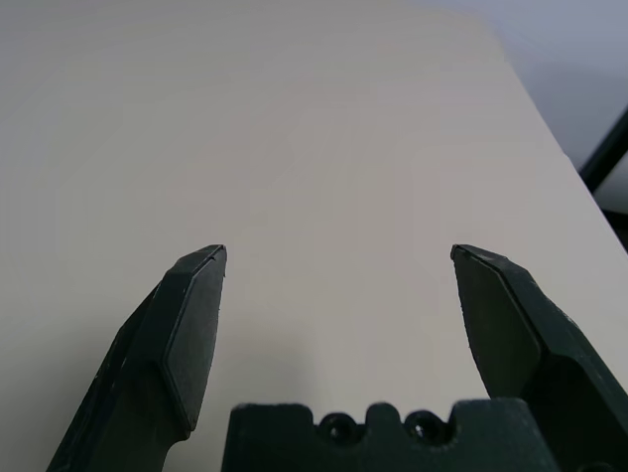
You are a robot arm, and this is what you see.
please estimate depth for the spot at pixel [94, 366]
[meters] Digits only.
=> 0.194
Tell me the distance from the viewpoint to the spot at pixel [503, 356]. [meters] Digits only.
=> 0.093
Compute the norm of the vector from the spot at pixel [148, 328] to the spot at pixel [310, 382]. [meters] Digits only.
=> 0.140
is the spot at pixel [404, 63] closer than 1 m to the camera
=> Yes.
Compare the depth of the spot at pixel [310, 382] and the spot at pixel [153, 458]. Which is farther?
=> spot at pixel [310, 382]
